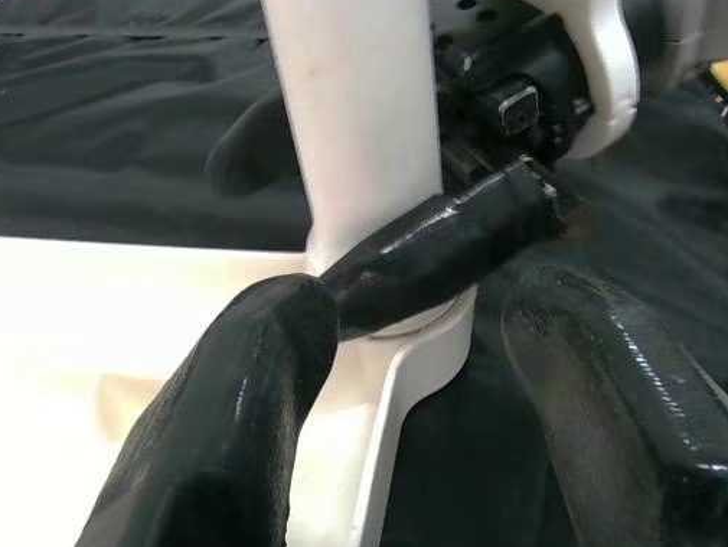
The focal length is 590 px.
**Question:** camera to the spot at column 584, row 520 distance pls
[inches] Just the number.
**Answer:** 3.0

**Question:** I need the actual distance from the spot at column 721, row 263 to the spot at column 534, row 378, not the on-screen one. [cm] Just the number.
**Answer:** 20.7

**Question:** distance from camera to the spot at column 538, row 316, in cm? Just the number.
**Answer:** 8.6

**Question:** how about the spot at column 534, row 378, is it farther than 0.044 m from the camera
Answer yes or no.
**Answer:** Yes

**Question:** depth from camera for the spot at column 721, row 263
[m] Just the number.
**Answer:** 0.251

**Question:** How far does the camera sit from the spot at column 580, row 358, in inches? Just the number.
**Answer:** 2.9

